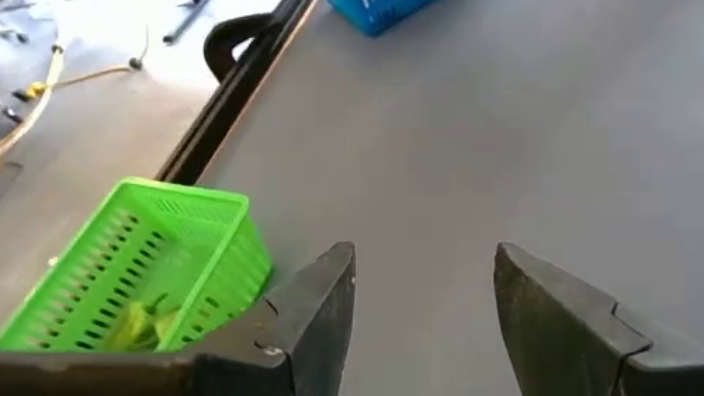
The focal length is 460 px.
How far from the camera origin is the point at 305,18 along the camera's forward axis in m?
0.468

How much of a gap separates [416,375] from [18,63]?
13.652 ft

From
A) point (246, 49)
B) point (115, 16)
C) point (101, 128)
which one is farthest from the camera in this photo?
point (115, 16)

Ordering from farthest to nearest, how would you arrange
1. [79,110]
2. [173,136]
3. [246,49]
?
1. [79,110]
2. [173,136]
3. [246,49]

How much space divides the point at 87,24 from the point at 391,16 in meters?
3.759

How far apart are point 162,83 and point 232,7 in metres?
0.636

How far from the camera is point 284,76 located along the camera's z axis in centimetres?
41.9

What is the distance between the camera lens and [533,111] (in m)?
0.285

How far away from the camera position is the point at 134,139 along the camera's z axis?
87.48 inches

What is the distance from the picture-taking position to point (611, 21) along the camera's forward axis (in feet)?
1.001

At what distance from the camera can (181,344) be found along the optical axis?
8.91 inches

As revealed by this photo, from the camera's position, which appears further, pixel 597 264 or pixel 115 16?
pixel 115 16

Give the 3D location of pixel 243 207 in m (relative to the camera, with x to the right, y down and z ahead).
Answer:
(-0.057, 0.005, 0.249)

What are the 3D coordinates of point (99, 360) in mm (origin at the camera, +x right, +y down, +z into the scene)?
(-19, 12, 37)

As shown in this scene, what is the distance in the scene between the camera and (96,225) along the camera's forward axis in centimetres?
29.5

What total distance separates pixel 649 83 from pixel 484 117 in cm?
10.3

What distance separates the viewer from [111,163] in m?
2.177

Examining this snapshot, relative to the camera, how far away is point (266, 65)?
1.431ft

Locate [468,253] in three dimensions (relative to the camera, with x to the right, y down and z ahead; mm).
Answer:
(64, 30, 246)

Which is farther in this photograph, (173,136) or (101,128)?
(101,128)

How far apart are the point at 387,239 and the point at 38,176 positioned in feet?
8.593

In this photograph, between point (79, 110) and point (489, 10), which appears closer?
point (489, 10)

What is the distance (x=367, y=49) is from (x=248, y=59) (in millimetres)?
115
